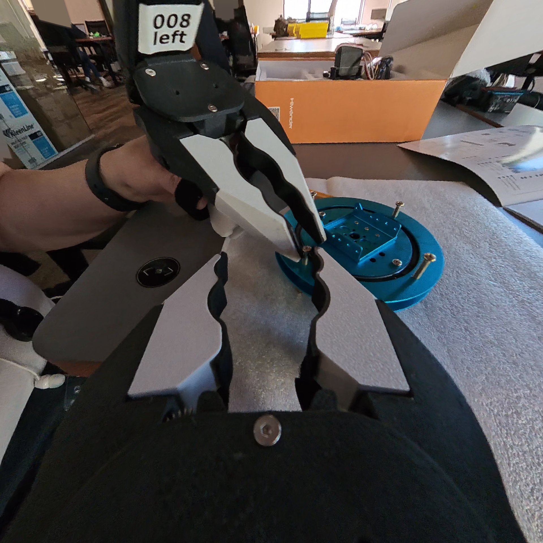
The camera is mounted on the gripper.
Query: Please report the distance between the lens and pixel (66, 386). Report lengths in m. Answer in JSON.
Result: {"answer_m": 0.227}
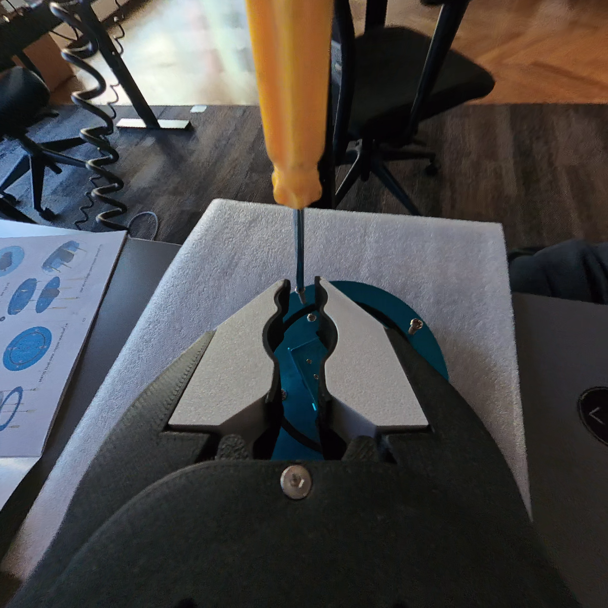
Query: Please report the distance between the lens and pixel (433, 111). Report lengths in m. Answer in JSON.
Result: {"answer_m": 0.739}
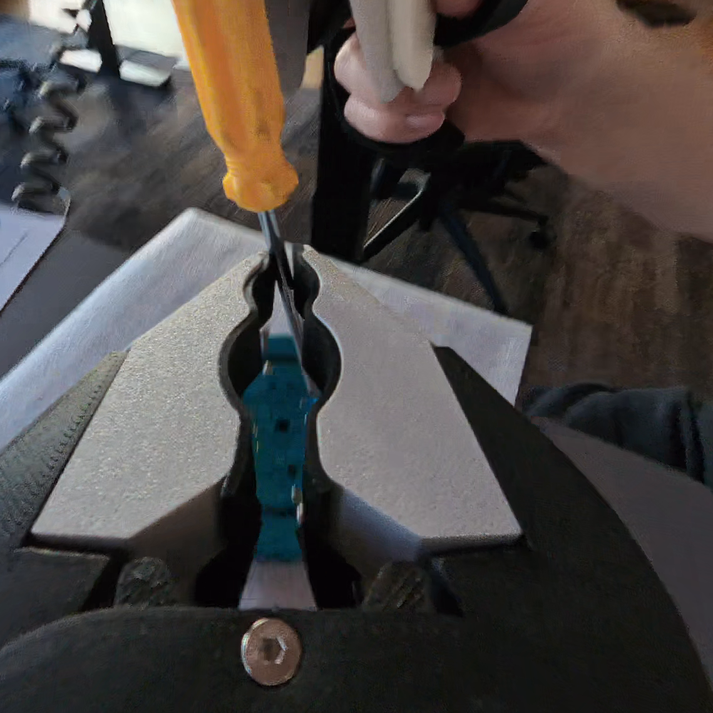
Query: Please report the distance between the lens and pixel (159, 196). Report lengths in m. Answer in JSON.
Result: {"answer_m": 1.454}
